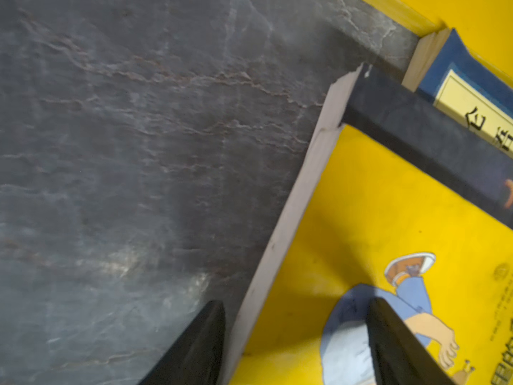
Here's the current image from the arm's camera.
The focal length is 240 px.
- Should a planner that only sees the left half of the picture be able to grasp the yellow book?
[1] yes [2] no
- [2] no
- For the slowest grab of the yellow book, should the gripper parked at the left or right edge of the picture be used?
[1] right [2] left
- [2] left
